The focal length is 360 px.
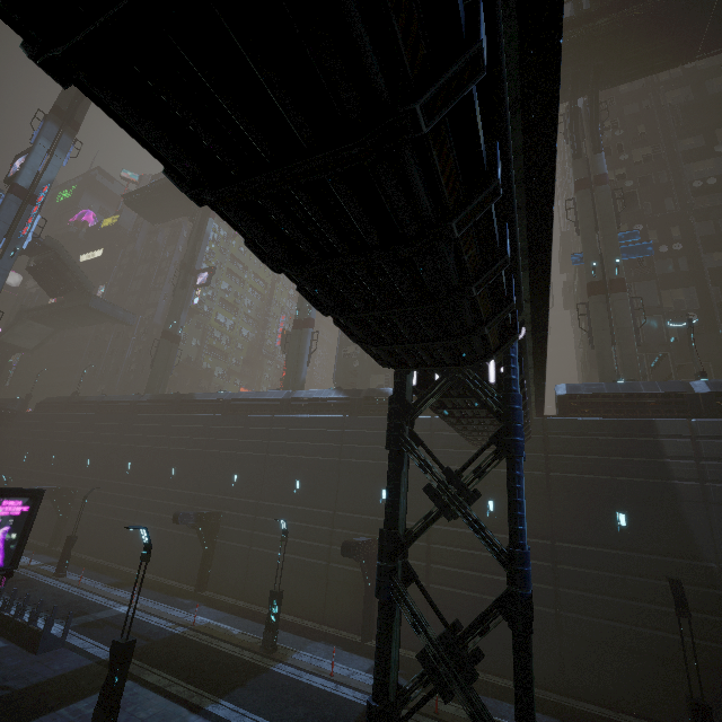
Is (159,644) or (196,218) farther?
(196,218)

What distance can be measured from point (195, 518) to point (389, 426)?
2100 centimetres

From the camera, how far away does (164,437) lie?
30.9m

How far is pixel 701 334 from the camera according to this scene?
1054 inches

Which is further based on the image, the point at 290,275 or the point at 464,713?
the point at 464,713

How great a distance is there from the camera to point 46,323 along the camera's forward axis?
5431 centimetres

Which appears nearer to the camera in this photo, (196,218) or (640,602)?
(640,602)

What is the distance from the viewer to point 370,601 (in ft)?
63.6

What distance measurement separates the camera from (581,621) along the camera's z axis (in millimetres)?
15836

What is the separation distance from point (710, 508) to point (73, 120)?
177ft

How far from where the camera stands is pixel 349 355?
37.8 meters

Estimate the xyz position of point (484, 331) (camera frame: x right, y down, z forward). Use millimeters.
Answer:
(2120, -513, 6195)

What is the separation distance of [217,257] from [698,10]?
5989 centimetres

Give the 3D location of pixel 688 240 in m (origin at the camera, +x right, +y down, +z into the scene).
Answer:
(26.54, -9.73, 29.23)

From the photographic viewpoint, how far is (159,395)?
3441 centimetres

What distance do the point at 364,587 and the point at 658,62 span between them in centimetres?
4016

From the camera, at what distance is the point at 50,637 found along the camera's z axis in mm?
14789

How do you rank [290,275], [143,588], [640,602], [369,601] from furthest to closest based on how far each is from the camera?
[143,588], [369,601], [640,602], [290,275]

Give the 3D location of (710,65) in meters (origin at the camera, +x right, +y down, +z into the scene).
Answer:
(32.43, -27.40, 33.53)

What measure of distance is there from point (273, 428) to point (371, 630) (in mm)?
13753

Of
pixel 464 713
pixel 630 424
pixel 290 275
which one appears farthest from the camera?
pixel 630 424

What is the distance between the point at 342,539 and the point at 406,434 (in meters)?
15.8

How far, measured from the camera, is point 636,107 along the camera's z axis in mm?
35188
